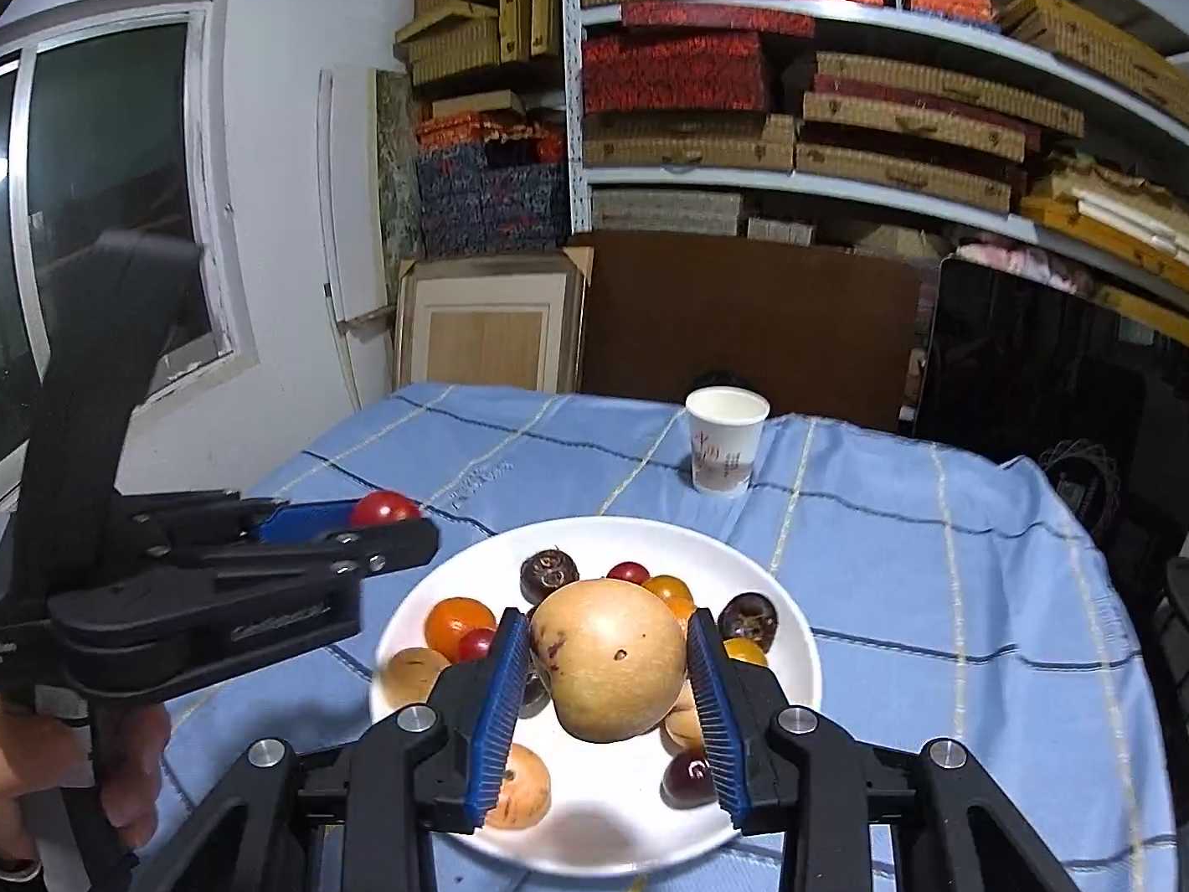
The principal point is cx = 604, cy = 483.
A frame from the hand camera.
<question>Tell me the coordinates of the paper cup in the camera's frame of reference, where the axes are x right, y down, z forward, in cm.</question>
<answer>(9.9, -6.4, 43.3)</answer>
